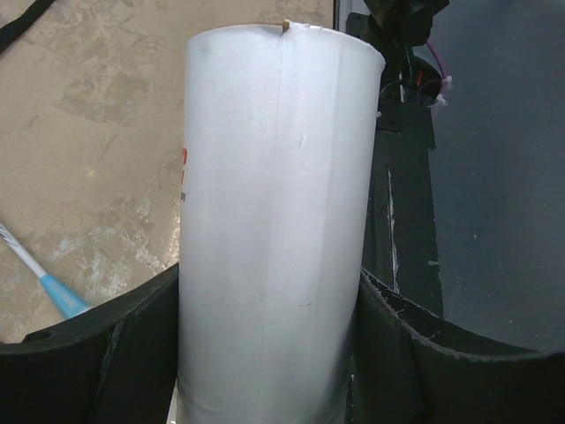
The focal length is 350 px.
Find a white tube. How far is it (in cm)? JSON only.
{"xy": [281, 99], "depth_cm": 8.6}
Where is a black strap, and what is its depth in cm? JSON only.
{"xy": [16, 28], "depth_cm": 38.5}
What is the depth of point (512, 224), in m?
0.387
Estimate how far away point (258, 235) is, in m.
0.090
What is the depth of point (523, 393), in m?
0.043
